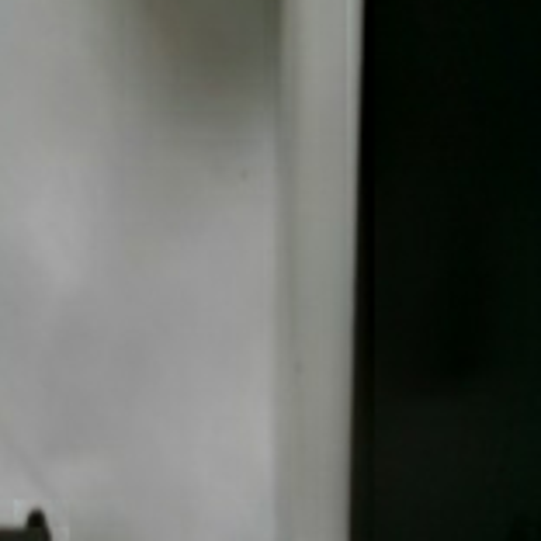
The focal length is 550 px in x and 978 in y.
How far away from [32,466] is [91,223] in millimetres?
27

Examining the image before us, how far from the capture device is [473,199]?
0.081m

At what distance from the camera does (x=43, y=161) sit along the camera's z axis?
0.278 feet

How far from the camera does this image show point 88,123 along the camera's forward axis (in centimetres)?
8.4

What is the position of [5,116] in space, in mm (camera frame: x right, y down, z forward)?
(-41, -13, 83)

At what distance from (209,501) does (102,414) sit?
0.021 m

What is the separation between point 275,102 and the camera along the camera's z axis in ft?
0.274

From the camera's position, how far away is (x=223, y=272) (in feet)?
0.296

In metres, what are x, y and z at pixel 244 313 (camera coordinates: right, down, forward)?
(-0.004, 0.004, 0.092)

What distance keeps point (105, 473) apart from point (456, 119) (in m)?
0.065

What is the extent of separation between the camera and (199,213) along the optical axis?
88 millimetres

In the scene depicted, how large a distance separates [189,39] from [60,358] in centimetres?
3.7

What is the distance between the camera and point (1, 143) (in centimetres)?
8.4

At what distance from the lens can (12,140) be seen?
84 mm

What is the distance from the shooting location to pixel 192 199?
0.287 ft

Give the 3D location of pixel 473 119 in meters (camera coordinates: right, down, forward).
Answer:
(0.029, -0.012, 0.079)
